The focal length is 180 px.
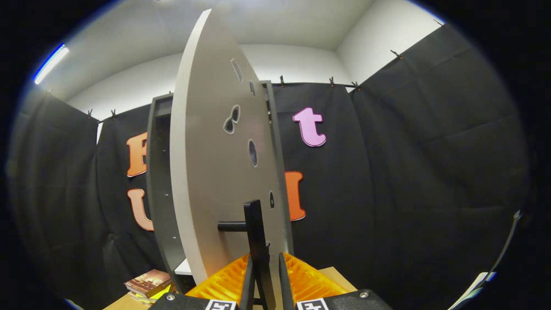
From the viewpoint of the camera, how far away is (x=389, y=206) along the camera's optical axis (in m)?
0.842

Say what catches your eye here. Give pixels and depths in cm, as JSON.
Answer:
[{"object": "pale shelf", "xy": [183, 267], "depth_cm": 38.3}]

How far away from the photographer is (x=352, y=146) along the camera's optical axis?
39.78 inches

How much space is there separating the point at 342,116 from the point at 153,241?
1435 mm

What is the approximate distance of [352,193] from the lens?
37.05 inches

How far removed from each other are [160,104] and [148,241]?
0.899 meters

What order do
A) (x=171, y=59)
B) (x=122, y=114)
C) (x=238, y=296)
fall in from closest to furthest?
(x=238, y=296)
(x=122, y=114)
(x=171, y=59)

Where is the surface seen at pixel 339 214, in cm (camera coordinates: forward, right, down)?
(91.0, 36.2, 37.1)

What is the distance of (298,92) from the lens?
107.6 centimetres

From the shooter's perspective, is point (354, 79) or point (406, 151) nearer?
point (406, 151)

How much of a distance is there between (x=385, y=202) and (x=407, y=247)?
1.127 ft

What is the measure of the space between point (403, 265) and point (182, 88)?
122.2 centimetres

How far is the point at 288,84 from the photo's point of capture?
42.88 inches

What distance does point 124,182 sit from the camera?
81.5cm

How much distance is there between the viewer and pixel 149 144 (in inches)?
16.22

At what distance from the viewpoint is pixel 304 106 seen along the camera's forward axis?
1049mm

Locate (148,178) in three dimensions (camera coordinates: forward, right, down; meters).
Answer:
(0.390, -0.340, 0.060)
